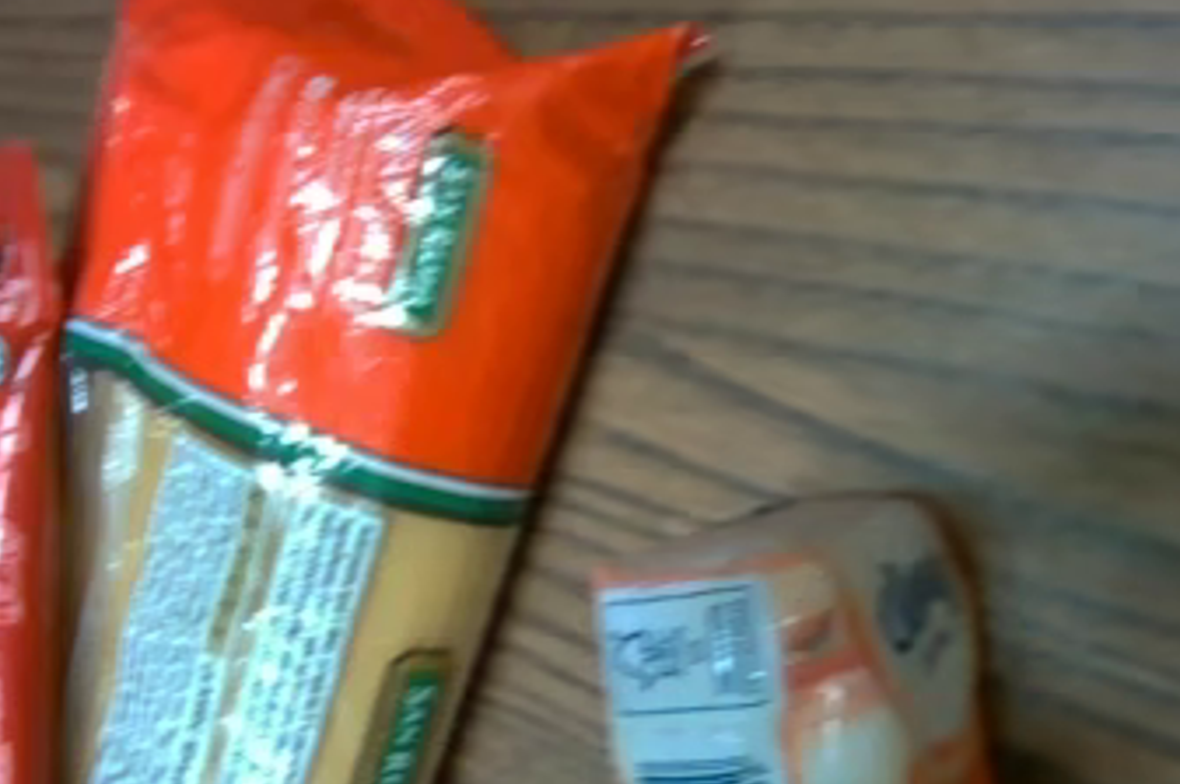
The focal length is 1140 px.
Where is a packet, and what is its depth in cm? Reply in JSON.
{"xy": [365, 187], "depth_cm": 13.6}
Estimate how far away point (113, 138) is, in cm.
14.9
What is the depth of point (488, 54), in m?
0.155
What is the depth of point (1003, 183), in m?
0.141
